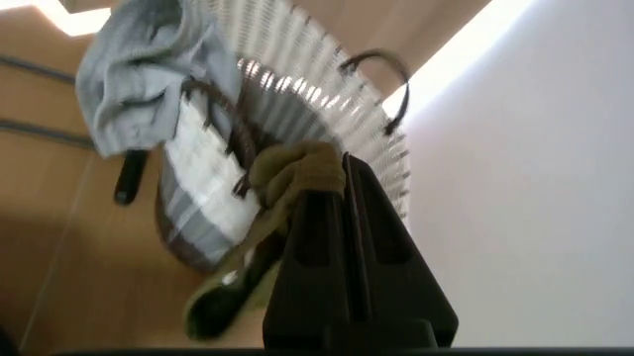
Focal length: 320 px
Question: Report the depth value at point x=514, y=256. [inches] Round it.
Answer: 25

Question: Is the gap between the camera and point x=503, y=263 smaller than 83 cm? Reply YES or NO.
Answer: YES

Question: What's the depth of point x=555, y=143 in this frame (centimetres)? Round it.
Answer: 61

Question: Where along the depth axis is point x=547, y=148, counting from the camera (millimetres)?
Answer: 618

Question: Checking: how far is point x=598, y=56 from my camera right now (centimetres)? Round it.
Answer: 57

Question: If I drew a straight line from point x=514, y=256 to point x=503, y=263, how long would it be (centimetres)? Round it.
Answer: 3

